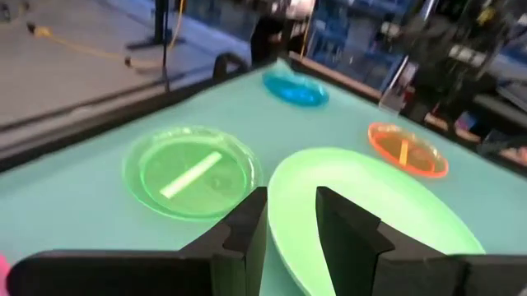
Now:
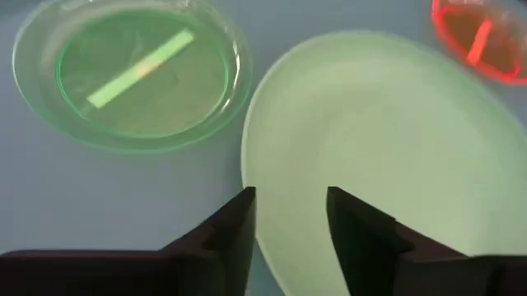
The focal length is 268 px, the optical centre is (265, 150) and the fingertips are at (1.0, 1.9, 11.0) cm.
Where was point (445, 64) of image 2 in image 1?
[381, 164]
